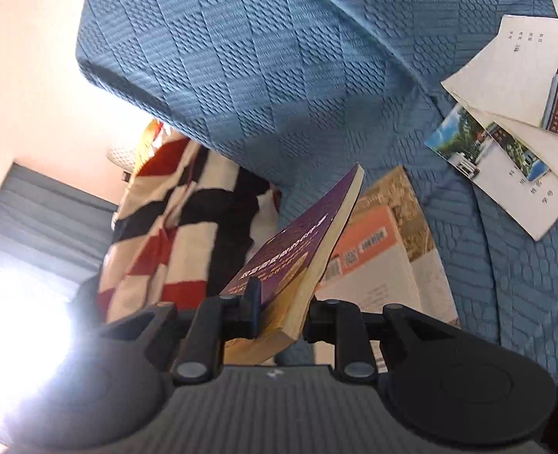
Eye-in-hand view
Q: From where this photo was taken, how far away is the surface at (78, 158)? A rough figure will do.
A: 238 centimeters
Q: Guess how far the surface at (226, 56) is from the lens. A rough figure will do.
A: 37 centimeters
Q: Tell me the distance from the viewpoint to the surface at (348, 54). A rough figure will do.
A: 33 centimeters
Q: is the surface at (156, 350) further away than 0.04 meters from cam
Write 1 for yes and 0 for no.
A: 1
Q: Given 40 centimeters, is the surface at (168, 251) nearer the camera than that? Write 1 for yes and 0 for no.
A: 0
